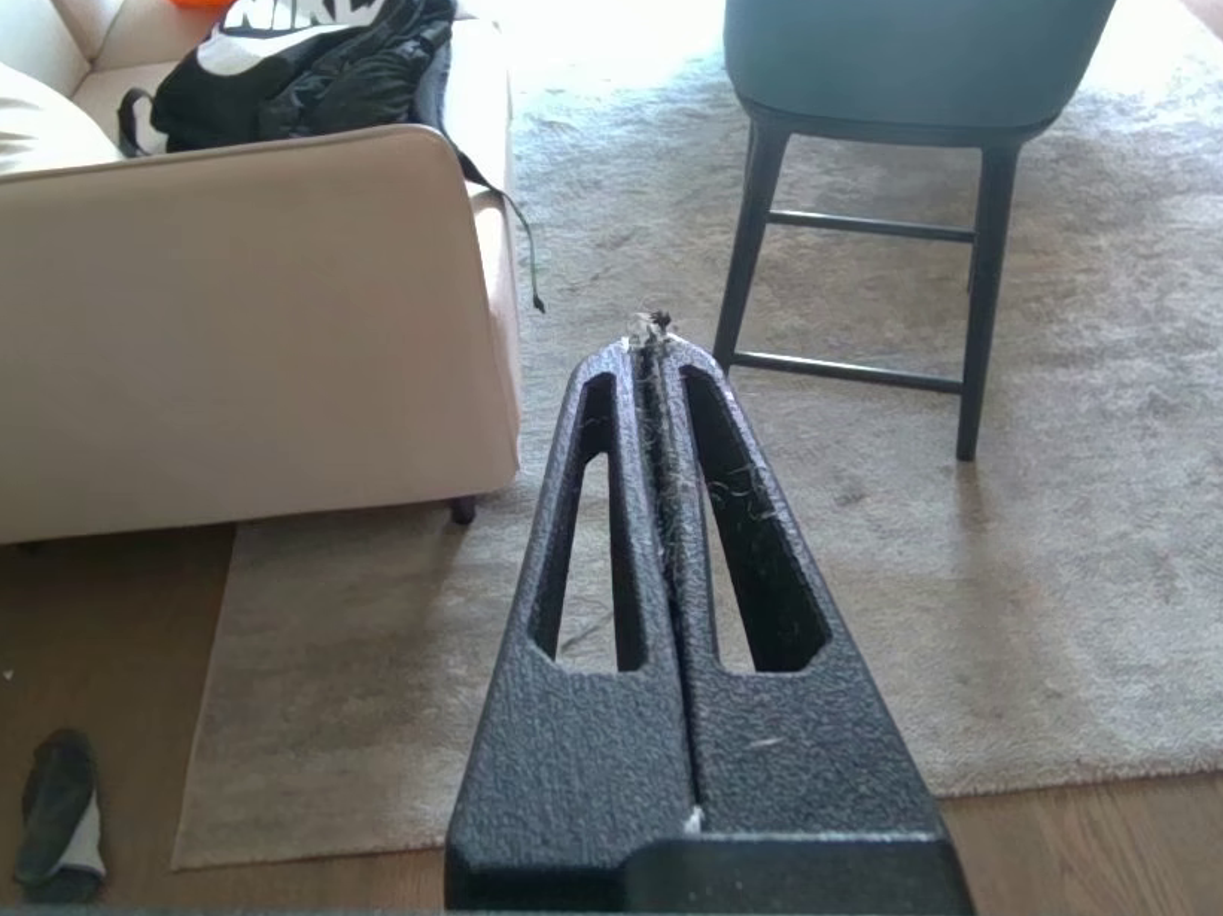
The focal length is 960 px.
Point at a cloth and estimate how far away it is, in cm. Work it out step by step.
Position in the image: (60, 812)
Edges: (23, 815), (100, 815)
Apparent span = 100 - 23 = 77 px
True span ≈ 8.5 cm
Depth = focal length · true span / apparent span = 960 · 8.5 / 77 = 106.0 cm
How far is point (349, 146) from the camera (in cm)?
85.3
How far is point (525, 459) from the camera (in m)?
1.437
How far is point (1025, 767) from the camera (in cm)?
108.6
